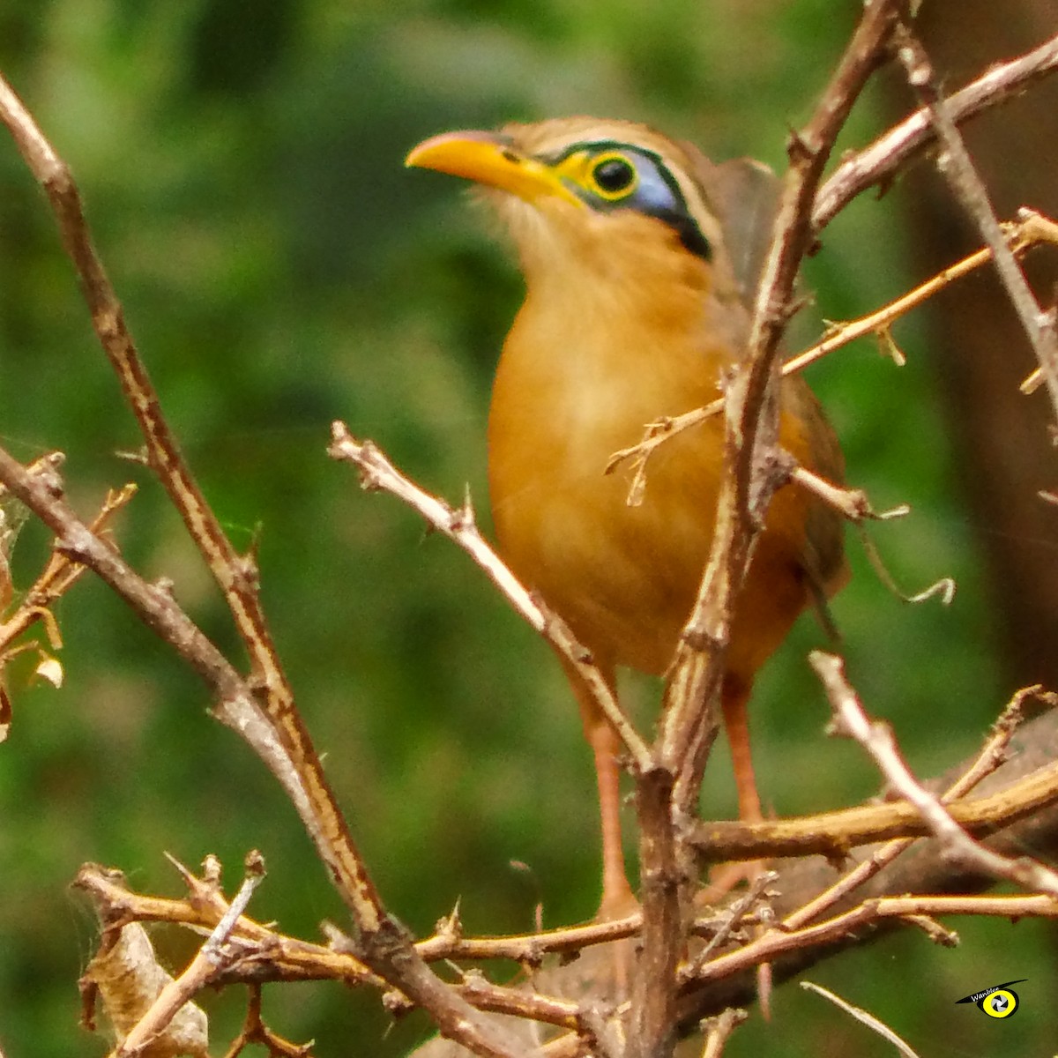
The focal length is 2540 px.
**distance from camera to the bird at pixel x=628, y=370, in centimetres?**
The distance between the lens and the bird at pixel x=628, y=370 is 55.4 centimetres.

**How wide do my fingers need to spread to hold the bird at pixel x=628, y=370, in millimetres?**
For the bird at pixel x=628, y=370, the width is 71 millimetres.

